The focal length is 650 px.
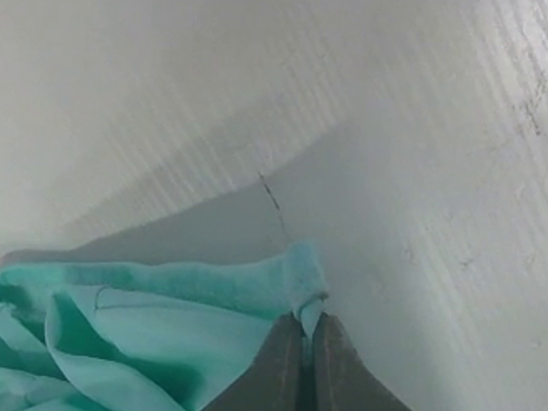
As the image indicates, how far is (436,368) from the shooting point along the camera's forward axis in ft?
0.764

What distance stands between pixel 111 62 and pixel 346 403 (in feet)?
0.521

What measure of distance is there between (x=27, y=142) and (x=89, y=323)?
0.219 feet

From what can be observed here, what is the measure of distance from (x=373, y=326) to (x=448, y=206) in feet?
0.175

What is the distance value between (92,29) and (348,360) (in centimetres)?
14.9

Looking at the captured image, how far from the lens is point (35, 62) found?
222mm

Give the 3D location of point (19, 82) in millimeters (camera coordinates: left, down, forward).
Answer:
(85, -41, 226)

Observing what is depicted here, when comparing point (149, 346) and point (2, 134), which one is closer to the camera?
point (149, 346)

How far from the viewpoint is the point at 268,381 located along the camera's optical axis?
99mm

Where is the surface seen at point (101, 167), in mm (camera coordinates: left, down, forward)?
(60, -13, 232)

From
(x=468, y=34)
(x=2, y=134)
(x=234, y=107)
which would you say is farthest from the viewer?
(x=2, y=134)

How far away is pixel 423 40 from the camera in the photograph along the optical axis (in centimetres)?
19.1

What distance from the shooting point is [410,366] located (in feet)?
0.771

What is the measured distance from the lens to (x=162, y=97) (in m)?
0.217

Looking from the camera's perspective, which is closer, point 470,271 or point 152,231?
point 470,271

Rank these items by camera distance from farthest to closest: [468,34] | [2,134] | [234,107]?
[2,134], [234,107], [468,34]

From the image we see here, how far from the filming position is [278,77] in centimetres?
20.6

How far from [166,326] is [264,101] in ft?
0.257

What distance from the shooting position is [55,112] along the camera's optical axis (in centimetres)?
22.8

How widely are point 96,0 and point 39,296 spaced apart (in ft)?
0.365

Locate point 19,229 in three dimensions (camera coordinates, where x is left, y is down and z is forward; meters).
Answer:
(0.095, 0.009, 0.250)

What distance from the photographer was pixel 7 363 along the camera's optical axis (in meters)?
0.263

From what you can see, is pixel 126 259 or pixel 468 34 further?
pixel 126 259
